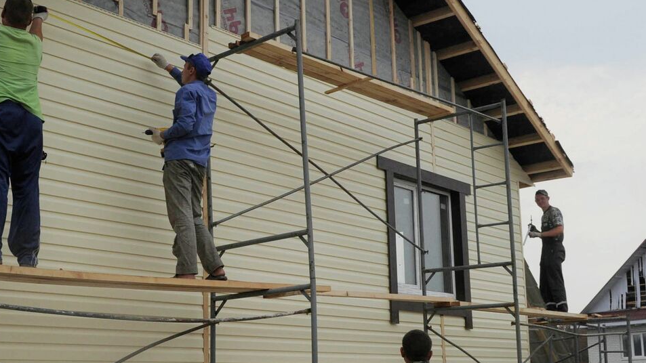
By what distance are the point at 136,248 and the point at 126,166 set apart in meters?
0.70

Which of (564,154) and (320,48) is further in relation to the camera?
(564,154)

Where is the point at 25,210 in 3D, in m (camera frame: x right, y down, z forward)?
(-2.00, 0.20, 6.08)

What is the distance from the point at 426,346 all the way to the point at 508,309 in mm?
4285

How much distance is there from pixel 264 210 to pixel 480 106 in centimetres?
526

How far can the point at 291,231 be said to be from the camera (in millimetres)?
9406

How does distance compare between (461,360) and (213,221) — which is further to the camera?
(461,360)

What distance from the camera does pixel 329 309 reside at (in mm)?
9797

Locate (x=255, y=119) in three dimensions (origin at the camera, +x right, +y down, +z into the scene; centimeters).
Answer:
(-61, -56, 829)

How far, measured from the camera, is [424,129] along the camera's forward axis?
12.1 metres

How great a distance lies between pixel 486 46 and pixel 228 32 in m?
4.26

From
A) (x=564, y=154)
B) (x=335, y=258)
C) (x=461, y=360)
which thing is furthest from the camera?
(x=564, y=154)

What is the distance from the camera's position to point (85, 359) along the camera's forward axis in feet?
23.2

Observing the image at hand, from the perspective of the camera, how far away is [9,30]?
6.00m

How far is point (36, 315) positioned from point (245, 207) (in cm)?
267

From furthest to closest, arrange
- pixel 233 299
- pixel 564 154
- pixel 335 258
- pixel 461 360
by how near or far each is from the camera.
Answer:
pixel 564 154 > pixel 461 360 > pixel 335 258 > pixel 233 299

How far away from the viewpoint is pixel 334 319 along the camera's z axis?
32.4 ft

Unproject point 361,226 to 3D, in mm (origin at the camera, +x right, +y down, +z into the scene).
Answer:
(429, 506, 10557)

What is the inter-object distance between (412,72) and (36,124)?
6769mm

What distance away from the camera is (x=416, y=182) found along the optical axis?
11804 millimetres

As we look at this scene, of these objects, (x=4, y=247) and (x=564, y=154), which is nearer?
(x=4, y=247)

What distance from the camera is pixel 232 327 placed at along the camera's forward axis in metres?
8.47

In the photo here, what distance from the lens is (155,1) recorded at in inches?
332
